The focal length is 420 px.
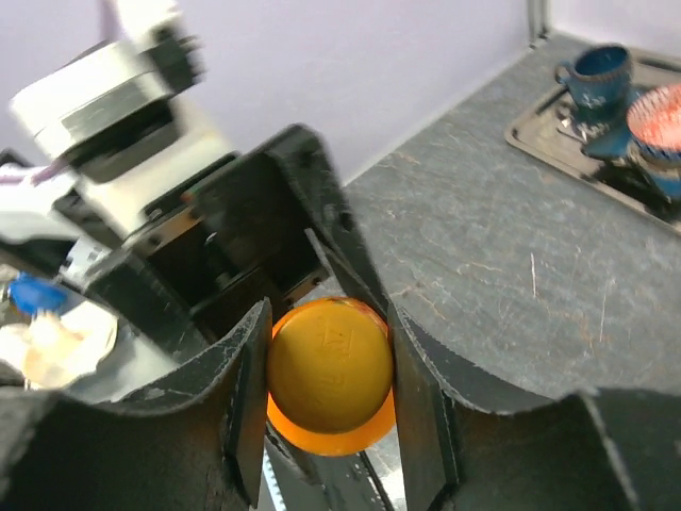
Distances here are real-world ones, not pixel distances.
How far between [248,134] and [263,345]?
2.219ft

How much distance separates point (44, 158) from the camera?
619mm

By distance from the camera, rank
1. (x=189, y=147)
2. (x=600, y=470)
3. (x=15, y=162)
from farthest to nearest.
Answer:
1. (x=15, y=162)
2. (x=189, y=147)
3. (x=600, y=470)

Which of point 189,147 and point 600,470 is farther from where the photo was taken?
point 189,147

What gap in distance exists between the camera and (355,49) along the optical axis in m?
0.727

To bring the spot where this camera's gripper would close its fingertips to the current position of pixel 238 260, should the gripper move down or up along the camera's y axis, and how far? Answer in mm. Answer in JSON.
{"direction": "up", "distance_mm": 19}

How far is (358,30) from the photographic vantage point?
0.707 meters

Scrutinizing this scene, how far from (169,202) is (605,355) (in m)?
0.491

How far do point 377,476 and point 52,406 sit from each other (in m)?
0.528

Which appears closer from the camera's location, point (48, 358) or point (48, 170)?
point (48, 170)

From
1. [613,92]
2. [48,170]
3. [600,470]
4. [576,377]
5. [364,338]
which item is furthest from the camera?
[613,92]

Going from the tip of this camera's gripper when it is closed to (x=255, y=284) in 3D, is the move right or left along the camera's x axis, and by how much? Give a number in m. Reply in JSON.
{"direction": "left", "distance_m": 0.039}

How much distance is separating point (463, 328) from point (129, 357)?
62.7 centimetres

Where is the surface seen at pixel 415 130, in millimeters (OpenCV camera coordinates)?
(157, -256, 845)

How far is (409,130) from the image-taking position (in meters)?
0.880

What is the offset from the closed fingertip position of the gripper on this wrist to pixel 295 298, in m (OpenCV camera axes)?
(-0.021, 0.002, 0.073)

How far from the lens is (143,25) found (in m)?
0.141

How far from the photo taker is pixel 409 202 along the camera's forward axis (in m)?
0.716

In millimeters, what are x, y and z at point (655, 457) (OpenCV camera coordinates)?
(24, 15, 31)

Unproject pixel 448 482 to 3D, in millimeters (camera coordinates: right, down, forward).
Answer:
(19, 40, 72)

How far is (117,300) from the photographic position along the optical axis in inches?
6.19

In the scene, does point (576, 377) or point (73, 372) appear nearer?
point (576, 377)

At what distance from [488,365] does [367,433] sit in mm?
414

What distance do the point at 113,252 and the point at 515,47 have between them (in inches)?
37.33

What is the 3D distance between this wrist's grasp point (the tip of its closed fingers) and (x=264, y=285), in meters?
0.068

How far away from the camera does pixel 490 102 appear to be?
2.525ft

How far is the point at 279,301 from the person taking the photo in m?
0.217
